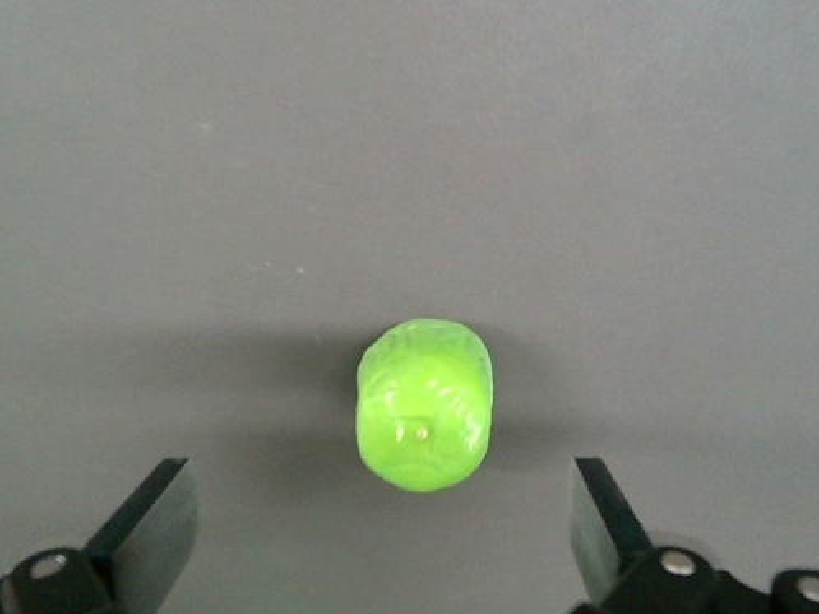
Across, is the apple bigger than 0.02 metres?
Yes.
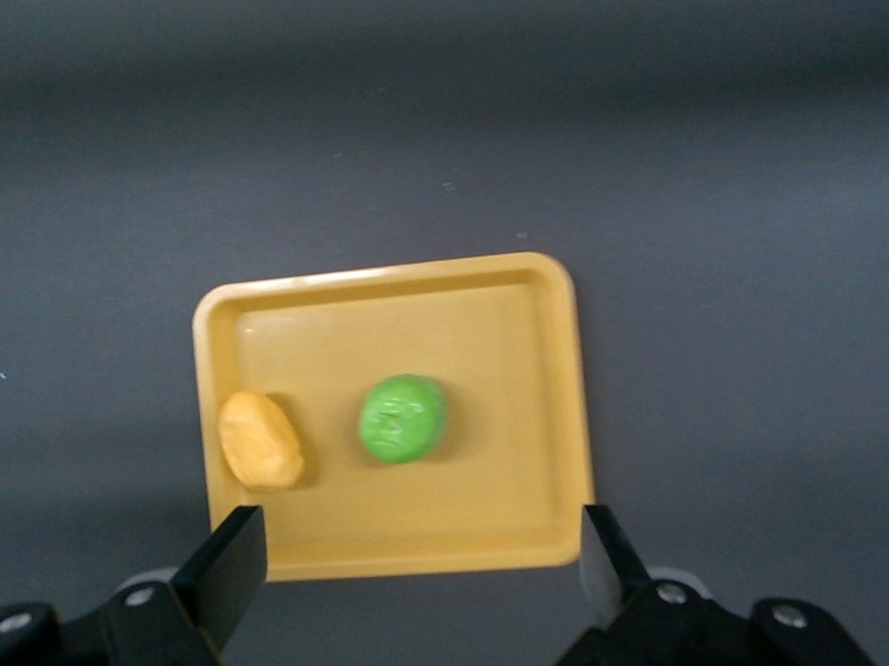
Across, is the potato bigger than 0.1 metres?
No.
